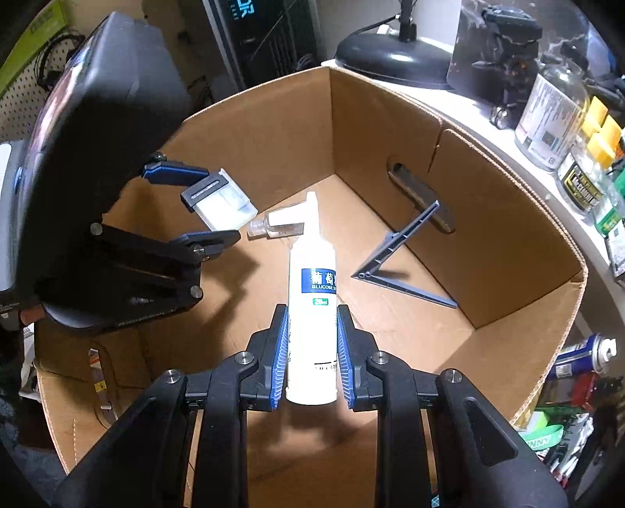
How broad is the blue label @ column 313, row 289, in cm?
1.1cm.
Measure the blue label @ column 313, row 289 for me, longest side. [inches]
0.7in.
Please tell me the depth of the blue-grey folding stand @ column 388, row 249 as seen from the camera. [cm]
19.8cm.
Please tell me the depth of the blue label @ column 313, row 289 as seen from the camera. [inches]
4.2in.
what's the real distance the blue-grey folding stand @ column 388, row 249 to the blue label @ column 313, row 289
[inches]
4.5in.
